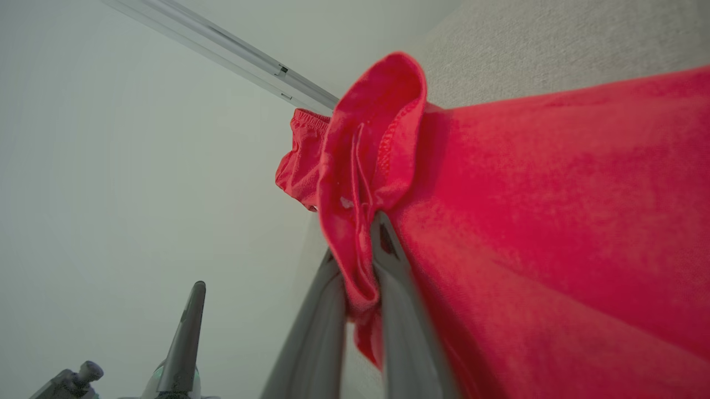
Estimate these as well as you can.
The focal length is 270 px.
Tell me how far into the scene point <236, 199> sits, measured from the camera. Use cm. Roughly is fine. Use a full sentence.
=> The camera's distance to point <236, 199> comes out to 81 centimetres.
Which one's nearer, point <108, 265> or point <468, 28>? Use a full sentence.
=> Between point <108, 265> and point <468, 28>, the lens is nearest to point <468, 28>.
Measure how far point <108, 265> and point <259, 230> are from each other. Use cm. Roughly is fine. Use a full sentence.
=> Taking depth into account, point <108, 265> and point <259, 230> are 37 centimetres apart.
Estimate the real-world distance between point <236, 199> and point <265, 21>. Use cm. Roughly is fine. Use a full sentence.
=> The actual distance between point <236, 199> and point <265, 21> is close to 54 centimetres.
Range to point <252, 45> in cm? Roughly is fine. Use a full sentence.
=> The picture puts point <252, 45> at a depth of 91 centimetres.
